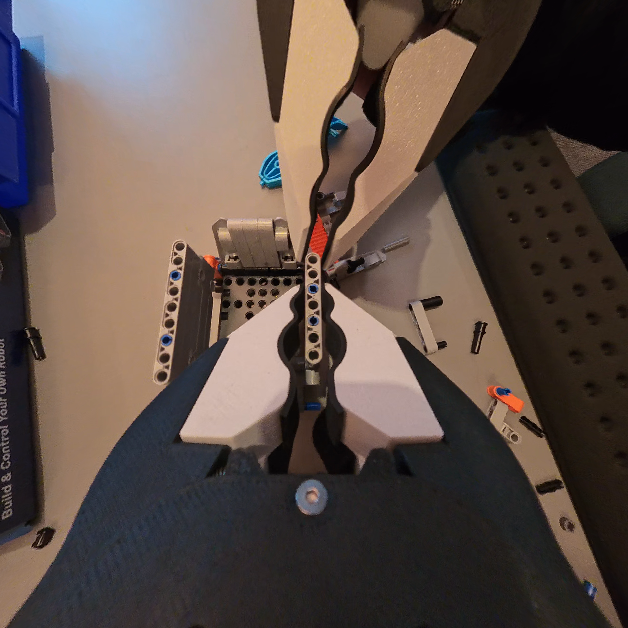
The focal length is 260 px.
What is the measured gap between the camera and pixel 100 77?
9.82 inches

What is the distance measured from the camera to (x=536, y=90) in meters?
0.21

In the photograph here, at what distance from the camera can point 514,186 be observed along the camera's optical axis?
0.21 metres

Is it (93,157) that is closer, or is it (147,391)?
(147,391)

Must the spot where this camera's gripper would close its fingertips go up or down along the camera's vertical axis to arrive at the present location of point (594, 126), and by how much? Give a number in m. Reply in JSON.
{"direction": "up", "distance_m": 0.140}

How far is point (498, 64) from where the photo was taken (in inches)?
3.63

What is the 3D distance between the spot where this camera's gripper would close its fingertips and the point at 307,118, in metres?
0.08

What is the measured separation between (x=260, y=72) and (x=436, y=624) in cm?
35.9

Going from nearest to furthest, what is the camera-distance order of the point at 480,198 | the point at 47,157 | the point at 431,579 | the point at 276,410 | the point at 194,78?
the point at 431,579 → the point at 276,410 → the point at 480,198 → the point at 47,157 → the point at 194,78

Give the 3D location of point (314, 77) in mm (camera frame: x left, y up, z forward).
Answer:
(0, 88, 98)

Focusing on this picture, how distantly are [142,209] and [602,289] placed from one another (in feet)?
1.17

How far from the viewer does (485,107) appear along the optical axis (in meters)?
0.23

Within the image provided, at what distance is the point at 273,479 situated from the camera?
0.05m

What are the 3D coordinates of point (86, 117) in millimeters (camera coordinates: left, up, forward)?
(206, 178, 239)

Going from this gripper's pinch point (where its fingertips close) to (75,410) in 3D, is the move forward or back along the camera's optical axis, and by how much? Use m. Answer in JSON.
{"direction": "forward", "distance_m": 0.030}

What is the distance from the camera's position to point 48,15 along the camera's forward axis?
26.6cm

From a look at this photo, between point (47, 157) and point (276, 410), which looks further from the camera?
point (47, 157)

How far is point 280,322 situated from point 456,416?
65 mm

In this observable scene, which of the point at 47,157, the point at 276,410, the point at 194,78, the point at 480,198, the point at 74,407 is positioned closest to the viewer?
the point at 276,410

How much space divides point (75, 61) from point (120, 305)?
0.26 m

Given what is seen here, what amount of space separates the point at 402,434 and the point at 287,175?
0.367 feet

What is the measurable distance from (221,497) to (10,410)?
21.1 cm

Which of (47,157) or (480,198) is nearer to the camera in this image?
(480,198)

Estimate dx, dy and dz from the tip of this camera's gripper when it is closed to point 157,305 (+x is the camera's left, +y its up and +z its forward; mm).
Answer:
(119, -9, 49)

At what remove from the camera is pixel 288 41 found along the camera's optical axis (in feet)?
0.31

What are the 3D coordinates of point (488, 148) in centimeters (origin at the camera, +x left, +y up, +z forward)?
(-14.3, 13.5, 21.5)

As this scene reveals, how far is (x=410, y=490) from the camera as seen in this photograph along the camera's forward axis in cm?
5.0
